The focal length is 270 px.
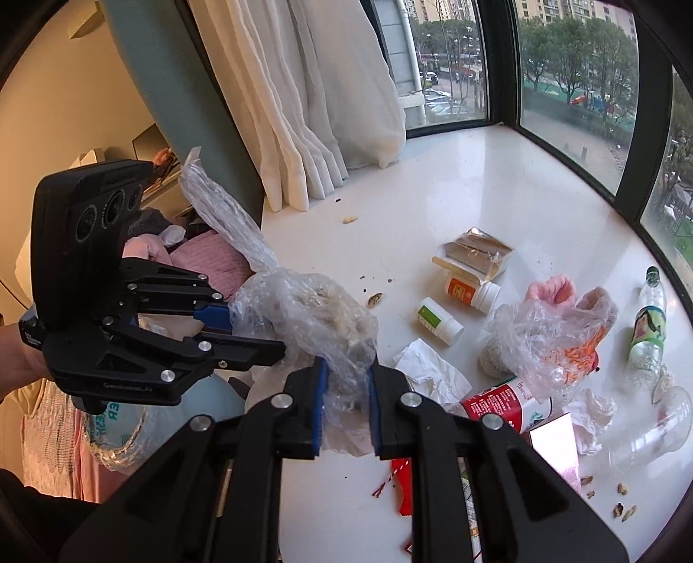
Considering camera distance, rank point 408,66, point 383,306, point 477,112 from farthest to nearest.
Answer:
point 477,112 → point 408,66 → point 383,306

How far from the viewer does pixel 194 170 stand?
135 mm

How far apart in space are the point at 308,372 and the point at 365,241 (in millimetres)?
375

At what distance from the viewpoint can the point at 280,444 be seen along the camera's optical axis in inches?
2.58

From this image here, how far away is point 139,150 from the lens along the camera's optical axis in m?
0.83

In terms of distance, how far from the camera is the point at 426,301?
0.32 meters

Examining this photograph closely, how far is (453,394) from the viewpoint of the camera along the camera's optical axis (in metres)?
0.26

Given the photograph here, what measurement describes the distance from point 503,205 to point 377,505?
52.1 centimetres

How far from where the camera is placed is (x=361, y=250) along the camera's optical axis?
0.44 m

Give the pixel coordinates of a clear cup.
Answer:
(654,429)

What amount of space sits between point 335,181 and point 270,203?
156 millimetres

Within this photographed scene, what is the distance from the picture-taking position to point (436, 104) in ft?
1.99

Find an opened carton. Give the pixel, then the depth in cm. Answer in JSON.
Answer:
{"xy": [477, 253], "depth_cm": 30.9}

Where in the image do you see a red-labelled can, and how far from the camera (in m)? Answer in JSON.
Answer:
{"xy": [502, 402], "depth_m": 0.200}

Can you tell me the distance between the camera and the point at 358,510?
0.22 meters

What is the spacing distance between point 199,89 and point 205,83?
1.9 cm

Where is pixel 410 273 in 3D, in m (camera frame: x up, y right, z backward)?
(0.020, 0.101, -0.390)

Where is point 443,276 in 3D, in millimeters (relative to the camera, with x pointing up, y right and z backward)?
(15, 147, -372)

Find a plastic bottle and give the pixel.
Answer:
(648, 325)

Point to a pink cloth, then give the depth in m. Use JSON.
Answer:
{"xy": [549, 290], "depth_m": 0.267}

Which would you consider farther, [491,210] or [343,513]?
[491,210]

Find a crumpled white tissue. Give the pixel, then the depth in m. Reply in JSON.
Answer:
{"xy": [429, 368], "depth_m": 0.278}

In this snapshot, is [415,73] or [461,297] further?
[415,73]
